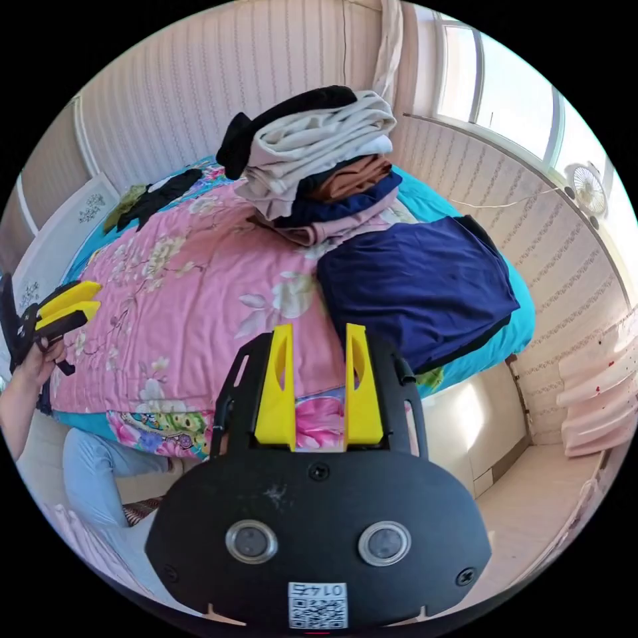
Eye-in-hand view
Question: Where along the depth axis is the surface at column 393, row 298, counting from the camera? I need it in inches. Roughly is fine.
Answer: about 9 inches

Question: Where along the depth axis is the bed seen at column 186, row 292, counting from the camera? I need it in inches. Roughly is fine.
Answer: about 12 inches

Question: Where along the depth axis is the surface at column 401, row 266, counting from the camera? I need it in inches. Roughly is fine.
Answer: about 10 inches

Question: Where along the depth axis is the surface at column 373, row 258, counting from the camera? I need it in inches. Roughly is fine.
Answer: about 10 inches

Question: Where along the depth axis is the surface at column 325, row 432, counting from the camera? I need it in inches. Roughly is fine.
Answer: about 10 inches

